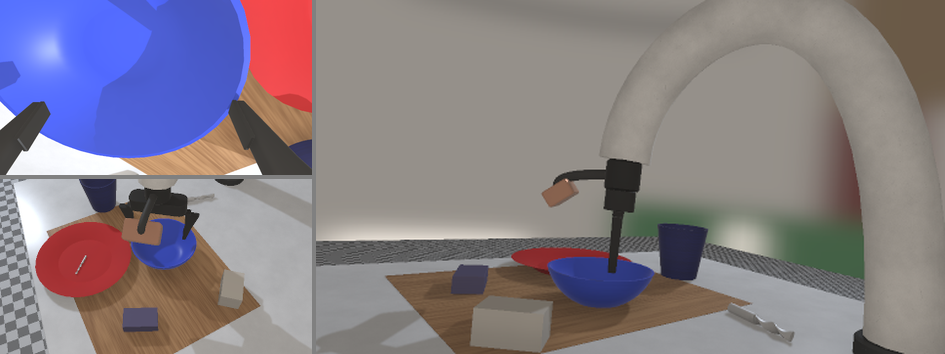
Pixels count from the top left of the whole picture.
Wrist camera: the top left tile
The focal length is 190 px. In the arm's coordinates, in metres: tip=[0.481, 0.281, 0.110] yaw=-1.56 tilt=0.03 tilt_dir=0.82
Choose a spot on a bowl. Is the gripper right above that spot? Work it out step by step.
Bowl: at (124, 69)
Spot straight below the gripper: (144, 69)
Gap right in the image: about -0.015 m
Gap up in the image: about -0.001 m
Image right, in the arm's axes = (cos(yaw), sin(yaw)) = (cos(-1.56), sin(-1.56)) = (0.011, -1.000)
Image up, in the arm's axes = (-sin(yaw), cos(yaw)) = (1.000, 0.011)
Move = gap right * image right + gap up * image up = -0.015 * (0.011, -1.000) + (-0.001) * (1.000, 0.011) = (-0.001, 0.015) m
New position = tip + move = (0.481, 0.281) + (-0.001, 0.015) = (0.480, 0.296) m
Length of the move = sqrt((-0.001)^2 + 0.015^2) = 0.015 m
Lined up (within 0.02 m)? 0.015 < 0.02, so yes
